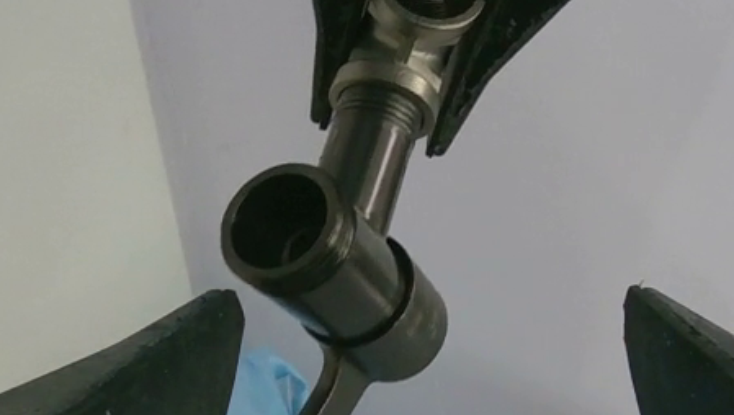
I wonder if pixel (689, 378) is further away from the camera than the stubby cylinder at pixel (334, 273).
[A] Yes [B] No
B
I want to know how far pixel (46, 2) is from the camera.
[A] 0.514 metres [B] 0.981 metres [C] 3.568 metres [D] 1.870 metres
A
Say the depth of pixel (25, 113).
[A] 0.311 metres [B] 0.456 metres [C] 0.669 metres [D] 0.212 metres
B
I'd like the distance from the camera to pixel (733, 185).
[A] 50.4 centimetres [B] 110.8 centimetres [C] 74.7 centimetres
C
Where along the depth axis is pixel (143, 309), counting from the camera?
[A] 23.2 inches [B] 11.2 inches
A
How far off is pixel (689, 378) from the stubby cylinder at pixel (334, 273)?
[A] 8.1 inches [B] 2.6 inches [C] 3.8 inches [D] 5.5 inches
B
